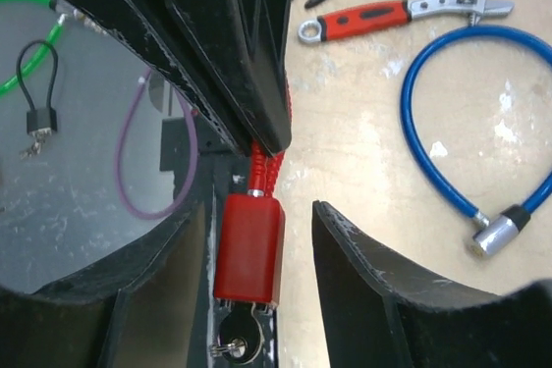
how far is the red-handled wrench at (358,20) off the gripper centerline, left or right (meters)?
0.119 m to the right.

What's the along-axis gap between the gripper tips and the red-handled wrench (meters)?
About 0.366 m.

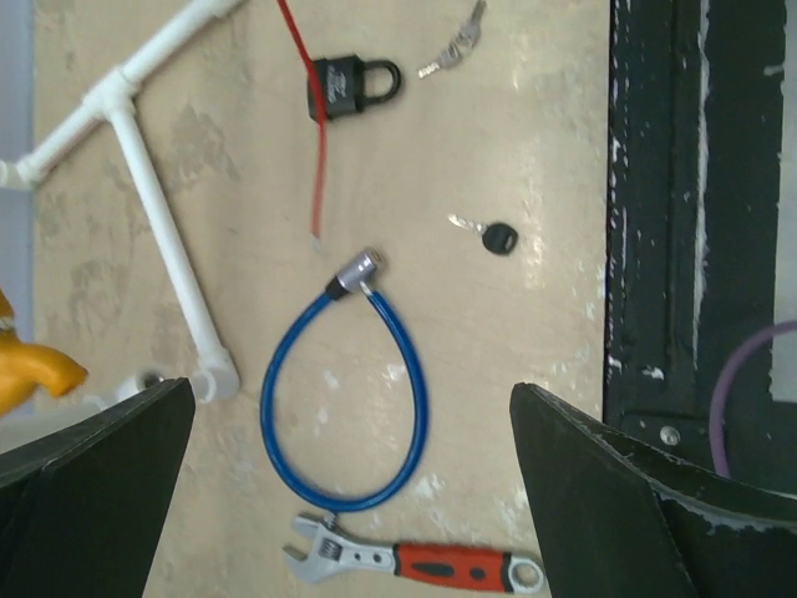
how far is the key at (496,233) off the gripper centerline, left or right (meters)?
0.109 m to the right.

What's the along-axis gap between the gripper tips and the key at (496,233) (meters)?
About 0.268 m.

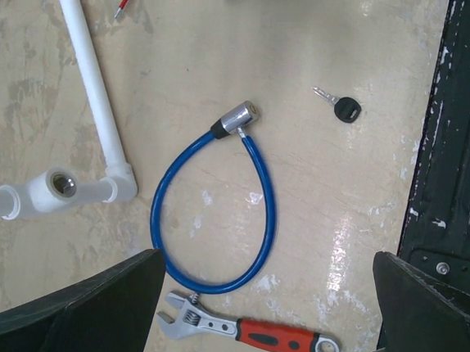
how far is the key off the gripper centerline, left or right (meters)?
0.077 m to the right.

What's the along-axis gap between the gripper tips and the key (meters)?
About 0.261 m.

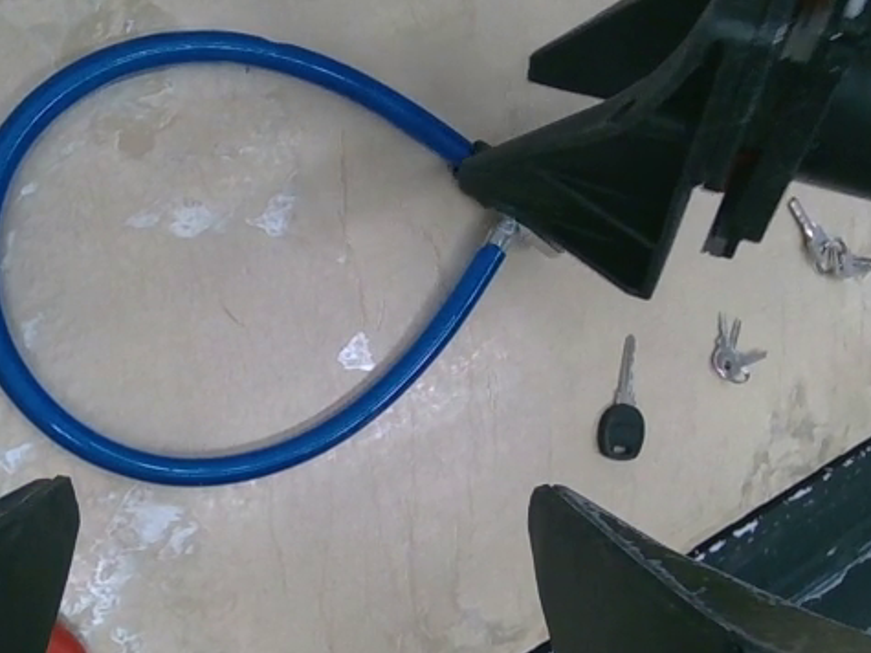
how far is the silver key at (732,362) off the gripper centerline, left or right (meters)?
0.223 m to the right.

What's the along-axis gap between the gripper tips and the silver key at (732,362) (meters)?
About 0.209 m.

